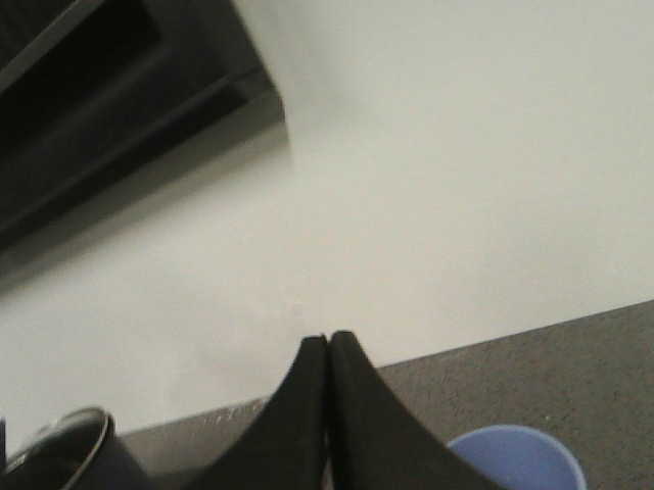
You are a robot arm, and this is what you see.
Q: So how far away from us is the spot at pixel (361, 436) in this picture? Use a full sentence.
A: From where the picture was taken, the spot at pixel (361, 436) is about 2.8 in away.
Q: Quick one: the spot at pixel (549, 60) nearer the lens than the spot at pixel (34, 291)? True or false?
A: True
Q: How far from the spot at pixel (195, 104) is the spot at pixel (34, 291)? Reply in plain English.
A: Straight-line distance, the spot at pixel (34, 291) to the spot at pixel (195, 104): 18.2 in.
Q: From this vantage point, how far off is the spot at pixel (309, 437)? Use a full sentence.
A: The spot at pixel (309, 437) appears at a camera distance of 2.8 in.
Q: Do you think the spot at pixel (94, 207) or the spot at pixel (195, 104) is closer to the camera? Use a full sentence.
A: Looking at the spot at pixel (94, 207) and the spot at pixel (195, 104), what sits nearer the lens is the spot at pixel (195, 104).
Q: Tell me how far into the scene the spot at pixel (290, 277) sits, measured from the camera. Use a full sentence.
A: The camera is separated from the spot at pixel (290, 277) by 21.5 in.
